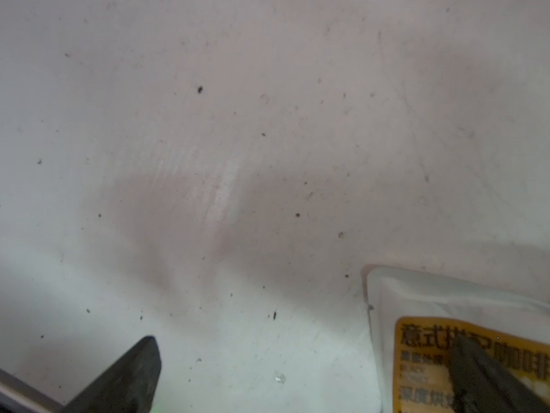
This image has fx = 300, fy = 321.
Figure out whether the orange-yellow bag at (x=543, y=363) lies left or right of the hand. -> right
